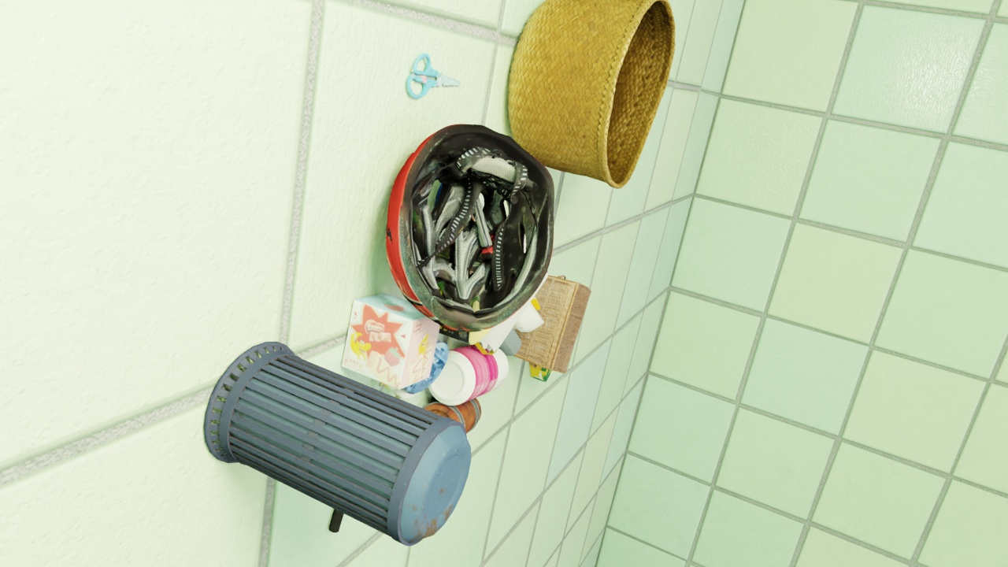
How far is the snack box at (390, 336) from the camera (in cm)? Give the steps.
Endpoints: (347, 331), (435, 350)
Actual size ≈ 11.7 cm
Size in the image = √((435 - 347)² + (350 - 331)²) = 90 px
Focal length ≈ 720 px
Distance = focal length × actual size / size in the image = 720 × 11.7 / 90 = 93.6 cm
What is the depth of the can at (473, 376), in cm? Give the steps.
Endpoints: (428, 389), (507, 358)
Actual size ≈ 14.3 cm
Size in the image = √((507 - 428)² + (389 - 358)²) = 85 px
Distance = focal length × actual size / size in the image = 720 × 14.3 / 85 = 121.1 cm
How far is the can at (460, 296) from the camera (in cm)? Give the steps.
Endpoints: (473, 241), (466, 341)
Actual size ≈ 14.8 cm
Size in the image = √((473 - 466)² + (341 - 241)²) = 100 px
Distance = focal length × actual size / size in the image = 720 × 14.8 / 100 = 106.6 cm
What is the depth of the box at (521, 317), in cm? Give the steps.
Endpoints: (470, 343), (547, 275)
Actual size ≈ 17.2 cm
Size in the image = √((547 - 470)² + (343 - 275)²) = 103 px
Distance = focal length × actual size / size in the image = 720 × 17.2 / 103 = 120.2 cm
